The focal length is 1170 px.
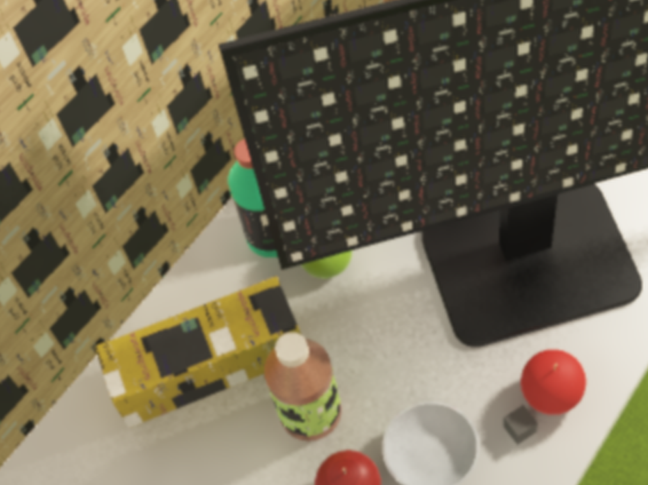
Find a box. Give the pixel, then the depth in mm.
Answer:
(196, 352), 1225 mm

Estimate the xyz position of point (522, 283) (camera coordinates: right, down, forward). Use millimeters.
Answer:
(221, 45, 1291)

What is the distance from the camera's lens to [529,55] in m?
0.996

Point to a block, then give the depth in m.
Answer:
(521, 425), 1.189 m

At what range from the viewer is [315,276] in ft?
4.302

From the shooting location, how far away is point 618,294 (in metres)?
1.271

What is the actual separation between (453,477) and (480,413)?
0.080 meters

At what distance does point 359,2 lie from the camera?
2063 millimetres

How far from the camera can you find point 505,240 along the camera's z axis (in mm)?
1281

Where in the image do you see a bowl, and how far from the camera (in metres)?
(430,446), 1.211 metres

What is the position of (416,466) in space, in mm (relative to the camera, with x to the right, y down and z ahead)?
(95, 231, 1202)

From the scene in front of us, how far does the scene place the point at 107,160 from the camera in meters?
1.654

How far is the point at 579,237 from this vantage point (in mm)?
1314

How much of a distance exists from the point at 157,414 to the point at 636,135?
1.899ft

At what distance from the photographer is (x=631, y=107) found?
1099 mm

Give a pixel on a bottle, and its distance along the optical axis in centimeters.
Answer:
[302,388], 113.5 centimeters
